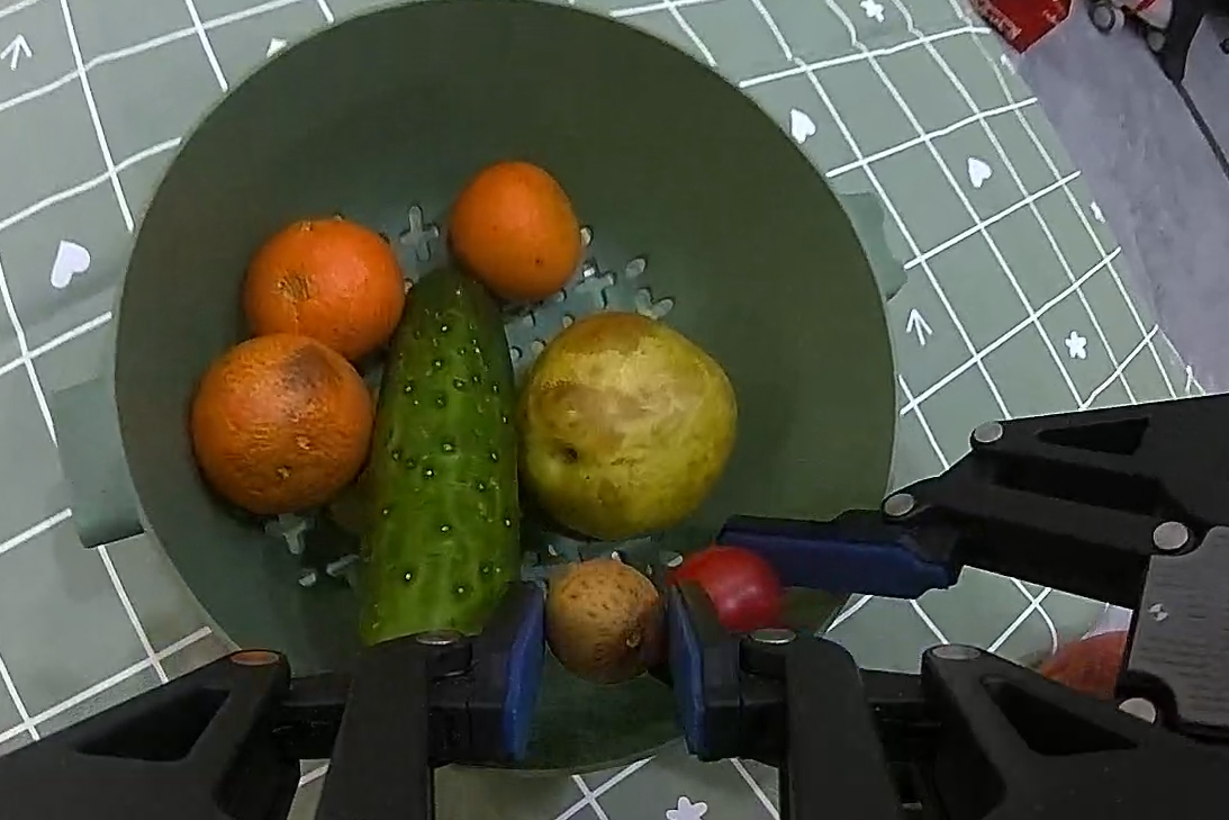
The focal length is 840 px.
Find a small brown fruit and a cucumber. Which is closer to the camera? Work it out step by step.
Small brown fruit: pixel (602, 623), depth ≈ 14.0 cm
Cucumber: pixel (440, 547), depth ≈ 16.7 cm
Depths: 14.0 < 16.7
Closer to the camera: small brown fruit
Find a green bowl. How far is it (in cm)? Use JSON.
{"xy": [708, 217], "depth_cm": 26.1}
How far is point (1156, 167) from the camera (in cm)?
121.0
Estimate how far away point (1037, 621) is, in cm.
31.3
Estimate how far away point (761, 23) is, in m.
0.353
